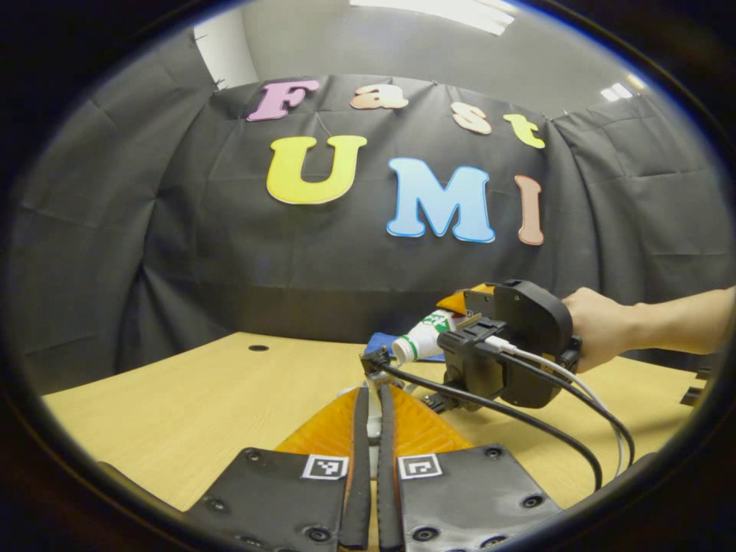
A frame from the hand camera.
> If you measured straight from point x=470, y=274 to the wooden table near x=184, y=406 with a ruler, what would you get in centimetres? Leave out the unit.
86.8
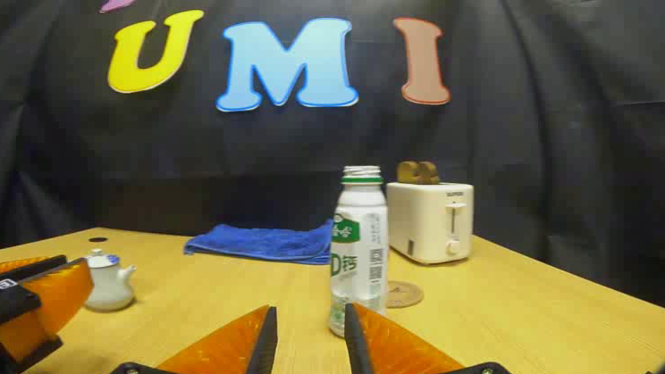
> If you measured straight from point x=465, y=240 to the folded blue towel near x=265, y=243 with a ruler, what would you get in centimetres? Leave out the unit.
41.0
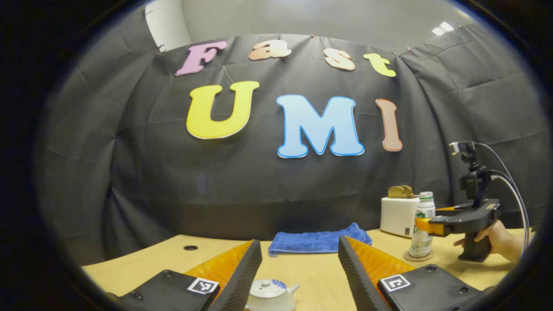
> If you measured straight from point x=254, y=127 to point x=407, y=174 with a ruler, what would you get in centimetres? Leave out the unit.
82.9
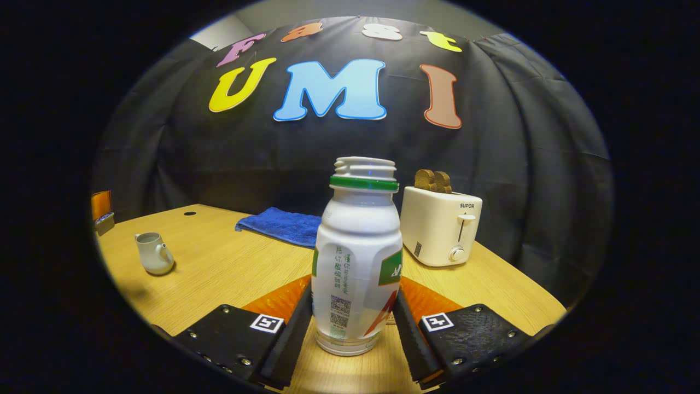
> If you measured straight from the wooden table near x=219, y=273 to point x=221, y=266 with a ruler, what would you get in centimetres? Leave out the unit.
2.6
